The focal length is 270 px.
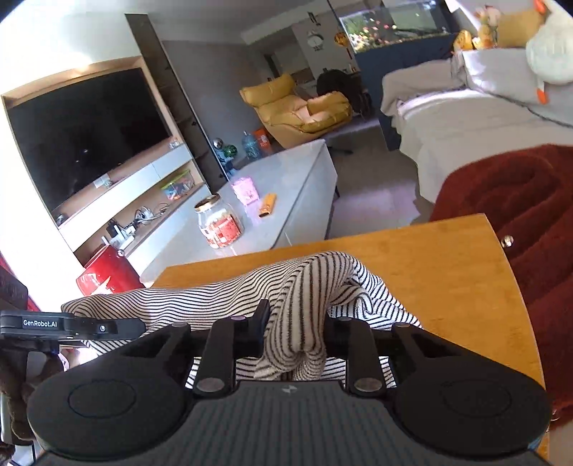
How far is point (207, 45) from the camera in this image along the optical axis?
3395mm

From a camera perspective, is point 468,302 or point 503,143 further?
point 503,143

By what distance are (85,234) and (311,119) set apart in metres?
2.050

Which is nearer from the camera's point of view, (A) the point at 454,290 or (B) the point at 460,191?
(A) the point at 454,290

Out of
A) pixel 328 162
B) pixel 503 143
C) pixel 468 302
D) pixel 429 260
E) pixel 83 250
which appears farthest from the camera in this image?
pixel 83 250

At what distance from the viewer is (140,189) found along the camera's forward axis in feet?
7.063

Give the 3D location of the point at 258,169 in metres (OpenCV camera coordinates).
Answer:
(-0.175, -0.415, 1.465)

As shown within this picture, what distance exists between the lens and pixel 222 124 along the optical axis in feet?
11.832

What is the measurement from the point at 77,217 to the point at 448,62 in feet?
9.755

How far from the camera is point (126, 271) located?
0.926 meters

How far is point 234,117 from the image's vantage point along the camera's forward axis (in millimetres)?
3914

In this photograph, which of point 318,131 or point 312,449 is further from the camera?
point 318,131

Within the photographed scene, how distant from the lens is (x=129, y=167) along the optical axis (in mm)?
2122

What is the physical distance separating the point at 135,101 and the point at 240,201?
2.121 m

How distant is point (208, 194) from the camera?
287.5 cm

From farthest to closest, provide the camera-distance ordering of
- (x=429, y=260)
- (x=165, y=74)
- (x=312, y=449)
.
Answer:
(x=165, y=74), (x=429, y=260), (x=312, y=449)

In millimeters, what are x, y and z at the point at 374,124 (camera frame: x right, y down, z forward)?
(1068, -1494, 3031)

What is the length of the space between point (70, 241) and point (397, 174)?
2.386 m

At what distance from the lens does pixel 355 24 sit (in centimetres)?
157.9

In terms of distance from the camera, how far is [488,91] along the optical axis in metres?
1.026

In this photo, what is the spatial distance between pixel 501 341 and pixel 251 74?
5666 mm

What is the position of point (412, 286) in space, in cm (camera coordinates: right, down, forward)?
(12.1, 4.3, 24.1)

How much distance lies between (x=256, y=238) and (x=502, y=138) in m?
0.802
